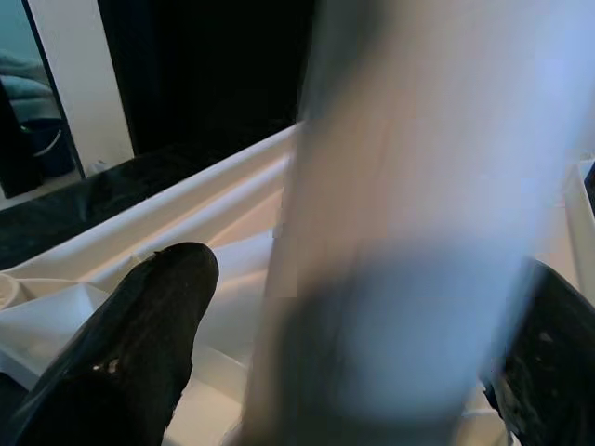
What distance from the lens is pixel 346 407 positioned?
6.5 centimetres

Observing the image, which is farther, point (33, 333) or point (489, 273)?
point (33, 333)

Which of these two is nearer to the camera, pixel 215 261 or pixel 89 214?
pixel 215 261

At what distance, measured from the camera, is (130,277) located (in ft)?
0.252

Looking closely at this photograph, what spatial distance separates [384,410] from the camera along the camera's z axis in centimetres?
6.5

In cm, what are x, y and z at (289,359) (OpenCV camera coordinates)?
(-0.2, 2.8, 7.2)

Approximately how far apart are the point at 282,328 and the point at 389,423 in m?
0.026

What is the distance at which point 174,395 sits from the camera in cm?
7.4

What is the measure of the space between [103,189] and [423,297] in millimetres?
406

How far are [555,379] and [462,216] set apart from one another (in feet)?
0.109

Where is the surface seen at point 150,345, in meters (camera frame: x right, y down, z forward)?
(-0.026, 0.023, 0.065)

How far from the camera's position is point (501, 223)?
0.063 m

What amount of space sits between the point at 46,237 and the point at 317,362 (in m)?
0.324

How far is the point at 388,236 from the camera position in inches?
2.47

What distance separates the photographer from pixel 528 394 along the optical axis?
0.068 meters

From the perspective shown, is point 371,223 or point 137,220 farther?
point 137,220

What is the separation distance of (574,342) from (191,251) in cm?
7.9

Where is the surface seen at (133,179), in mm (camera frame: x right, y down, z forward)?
(-186, -39, 420)

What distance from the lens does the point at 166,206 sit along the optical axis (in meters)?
0.297

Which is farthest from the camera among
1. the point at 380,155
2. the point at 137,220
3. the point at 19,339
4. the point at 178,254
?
the point at 137,220

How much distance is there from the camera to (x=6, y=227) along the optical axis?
323 millimetres

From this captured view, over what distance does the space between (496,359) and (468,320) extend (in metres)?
0.015

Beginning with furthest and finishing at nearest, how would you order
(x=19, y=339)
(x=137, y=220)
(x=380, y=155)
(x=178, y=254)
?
(x=137, y=220), (x=19, y=339), (x=178, y=254), (x=380, y=155)
